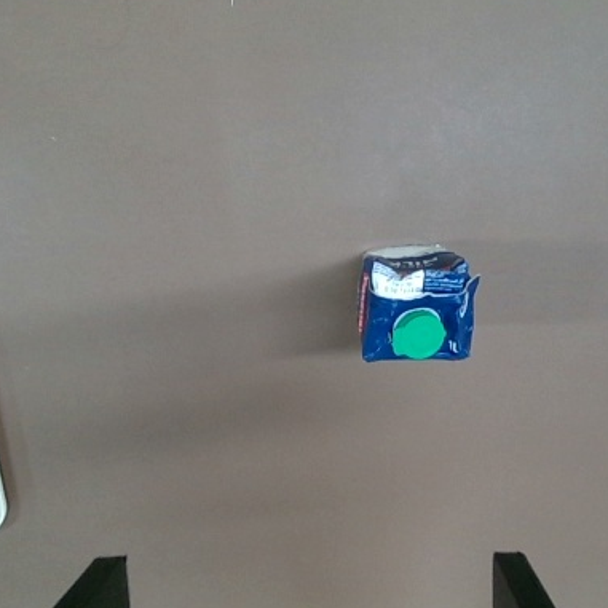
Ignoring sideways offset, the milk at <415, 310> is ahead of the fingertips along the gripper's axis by 9.0 inches.
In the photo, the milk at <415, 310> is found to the right of the gripper.
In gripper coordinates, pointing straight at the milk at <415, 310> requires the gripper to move up.
